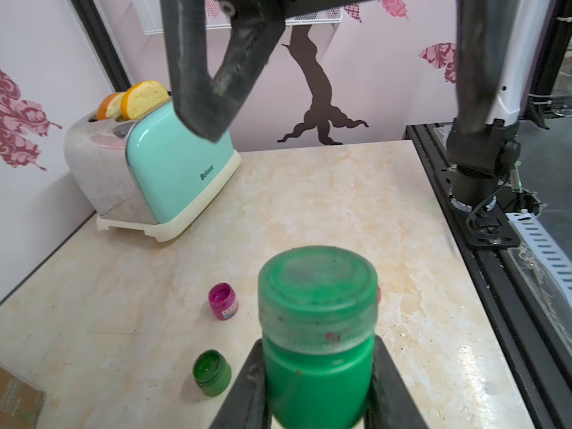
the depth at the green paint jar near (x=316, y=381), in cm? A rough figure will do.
7
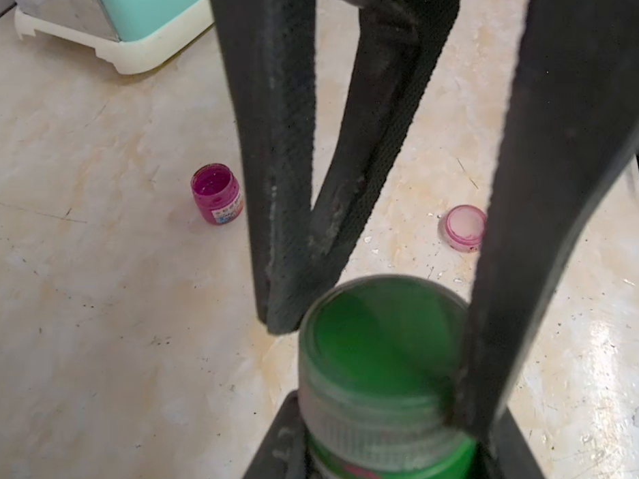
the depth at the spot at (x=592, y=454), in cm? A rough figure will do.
26
